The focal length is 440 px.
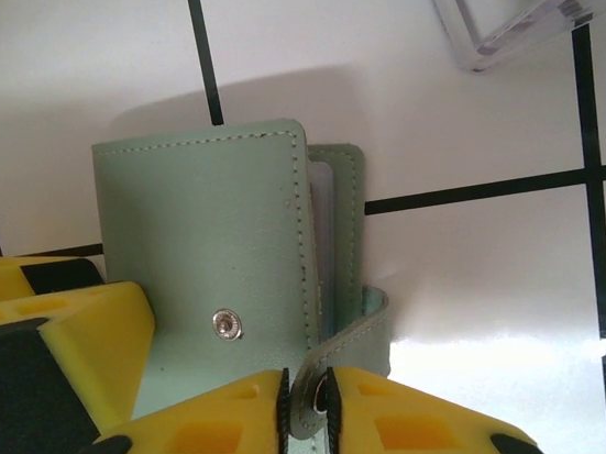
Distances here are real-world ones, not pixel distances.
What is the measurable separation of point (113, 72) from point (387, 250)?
0.340ft

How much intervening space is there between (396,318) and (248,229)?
0.054 meters

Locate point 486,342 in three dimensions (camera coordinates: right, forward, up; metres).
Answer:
(0.053, 0.125, -0.033)

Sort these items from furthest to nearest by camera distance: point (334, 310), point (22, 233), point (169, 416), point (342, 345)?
point (22, 233) > point (334, 310) > point (342, 345) > point (169, 416)

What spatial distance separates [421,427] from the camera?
0.071 m

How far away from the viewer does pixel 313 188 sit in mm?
121

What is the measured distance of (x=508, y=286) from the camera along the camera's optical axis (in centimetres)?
12.1

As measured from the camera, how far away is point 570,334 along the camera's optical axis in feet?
0.391

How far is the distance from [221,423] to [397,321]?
7.3 cm

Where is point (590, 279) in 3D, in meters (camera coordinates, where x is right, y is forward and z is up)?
(0.077, 0.116, -0.014)

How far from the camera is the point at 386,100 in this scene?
0.396 ft

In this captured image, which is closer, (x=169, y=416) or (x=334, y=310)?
(x=169, y=416)

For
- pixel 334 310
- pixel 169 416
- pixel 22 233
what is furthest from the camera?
pixel 22 233

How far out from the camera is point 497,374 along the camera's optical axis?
0.412ft

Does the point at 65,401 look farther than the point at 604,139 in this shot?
No

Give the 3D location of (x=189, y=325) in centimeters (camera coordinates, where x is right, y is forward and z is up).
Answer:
(-3.2, 12.1, -2.8)

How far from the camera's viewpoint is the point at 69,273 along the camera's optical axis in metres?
0.144

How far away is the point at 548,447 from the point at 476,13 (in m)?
0.123

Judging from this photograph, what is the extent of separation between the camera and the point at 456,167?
0.119 m

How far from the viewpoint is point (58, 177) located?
151mm

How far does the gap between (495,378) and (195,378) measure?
0.286 feet

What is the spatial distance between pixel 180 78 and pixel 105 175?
1.48 inches

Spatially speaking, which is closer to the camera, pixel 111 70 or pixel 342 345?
pixel 342 345
